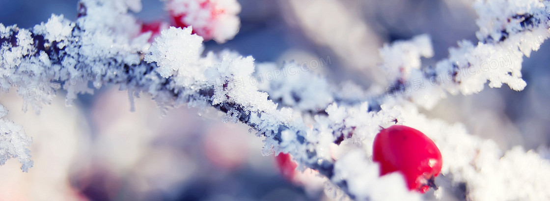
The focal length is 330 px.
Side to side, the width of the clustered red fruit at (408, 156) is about 0.8 cm.
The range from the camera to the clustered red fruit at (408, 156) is 4.6 cm.
